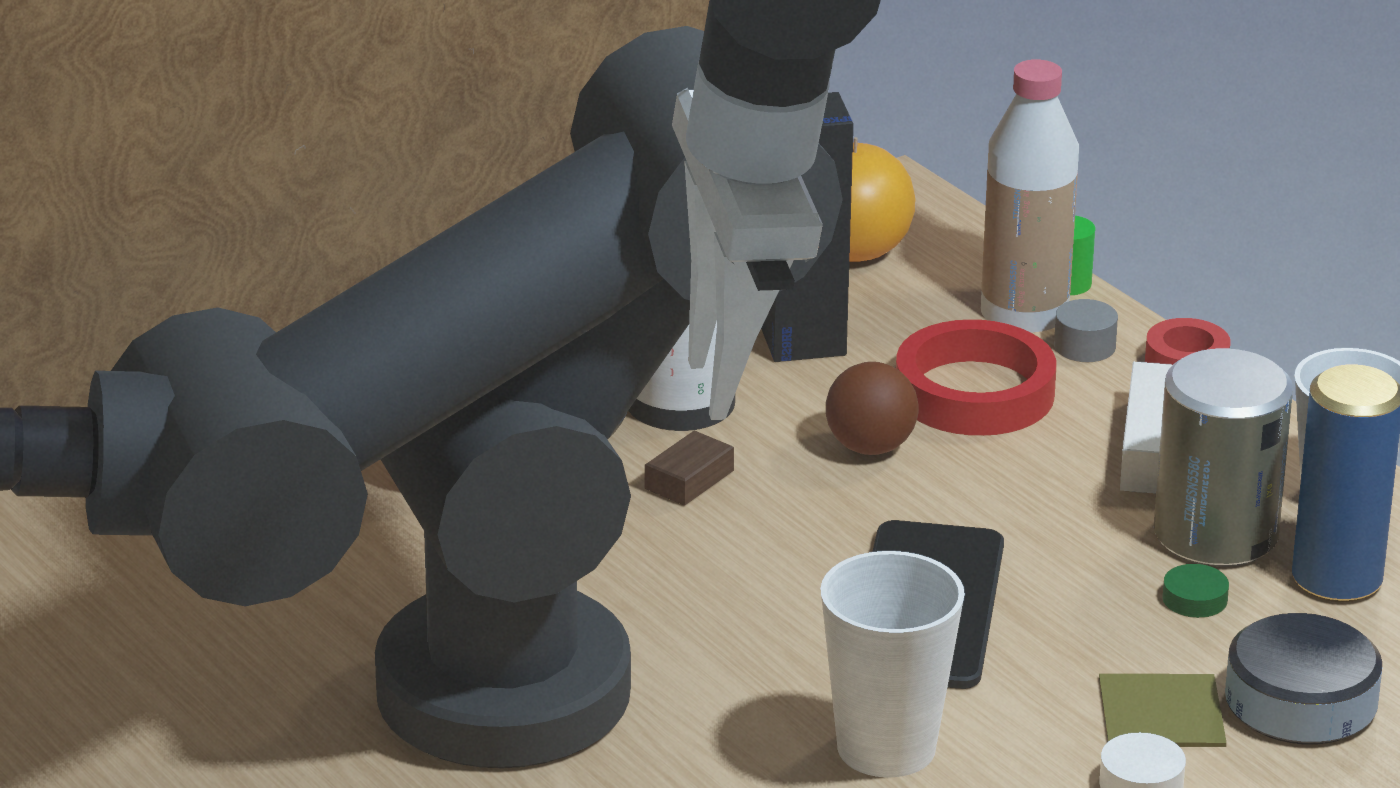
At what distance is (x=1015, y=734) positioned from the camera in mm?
2307

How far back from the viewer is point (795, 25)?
182.2cm

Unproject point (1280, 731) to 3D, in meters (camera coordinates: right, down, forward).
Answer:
(0.319, 0.186, 2.295)

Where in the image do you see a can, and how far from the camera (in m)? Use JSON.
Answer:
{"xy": [1347, 483], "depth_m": 2.371}

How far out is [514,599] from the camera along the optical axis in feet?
7.310

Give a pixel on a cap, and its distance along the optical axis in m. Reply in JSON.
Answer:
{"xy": [1195, 590], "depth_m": 2.406}

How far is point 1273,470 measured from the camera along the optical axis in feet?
7.944

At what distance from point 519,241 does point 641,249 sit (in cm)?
6.5

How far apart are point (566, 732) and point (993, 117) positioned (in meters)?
2.095

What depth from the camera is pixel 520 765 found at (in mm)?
2273

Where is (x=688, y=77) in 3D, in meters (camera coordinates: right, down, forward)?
(-0.006, -0.165, 2.177)

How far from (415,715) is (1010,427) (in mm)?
481

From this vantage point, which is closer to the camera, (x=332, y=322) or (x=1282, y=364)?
(x=332, y=322)

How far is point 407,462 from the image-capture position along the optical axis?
7.310 ft

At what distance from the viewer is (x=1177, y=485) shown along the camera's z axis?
2430 mm

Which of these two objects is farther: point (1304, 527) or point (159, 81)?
point (159, 81)

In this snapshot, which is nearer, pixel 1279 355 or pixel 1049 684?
pixel 1049 684

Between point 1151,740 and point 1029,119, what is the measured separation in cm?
49.4

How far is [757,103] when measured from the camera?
6.117 ft
